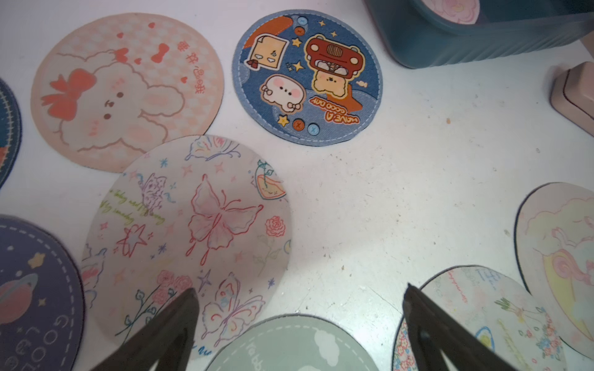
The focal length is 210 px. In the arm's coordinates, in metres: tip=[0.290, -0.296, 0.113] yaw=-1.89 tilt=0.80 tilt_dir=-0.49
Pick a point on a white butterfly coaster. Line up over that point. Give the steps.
White butterfly coaster: at (192, 219)
Where the gripper would land: (278, 277)
Offset right in the image: about -0.081 m
Offset up in the image: about 0.047 m
Image right, in the arm's axes = (cos(yaw), sin(yaw)) = (cos(-1.89), sin(-1.89)) = (-0.314, -0.949)
Image up, in the arm's axes = (-sin(yaw), cos(yaw)) = (0.949, -0.314)
Move = offset right * image right + offset up * image up = -0.081 * (-0.314, -0.949) + 0.047 * (0.949, -0.314) = (0.070, 0.062) m
New position = tip + move = (0.290, -0.296) + (0.070, 0.062) = (0.360, -0.234) m
Distance to move = sqrt(0.070^2 + 0.062^2) = 0.094 m
Lined up to begin with (within 0.02 m)? 0.094 >= 0.02, so no
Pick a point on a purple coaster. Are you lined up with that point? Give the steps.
Purple coaster: at (52, 335)
Where the gripper would land: (278, 277)
Offset right in the image: about -0.170 m
Offset up in the image: about -0.036 m
Image right, in the arm's axes = (cos(yaw), sin(yaw)) = (cos(-1.89), sin(-1.89)) = (-0.314, -0.949)
Image up, in the arm's axes = (-sin(yaw), cos(yaw)) = (0.949, -0.314)
Move = offset right * image right + offset up * image up = -0.170 * (-0.314, -0.949) + (-0.036) * (0.949, -0.314) = (0.019, 0.173) m
New position = tip + move = (0.290, -0.296) + (0.019, 0.173) = (0.309, -0.123) m
Distance to move = sqrt(0.019^2 + 0.173^2) = 0.174 m
Lined up (within 0.02 m)? 0.174 >= 0.02, so no
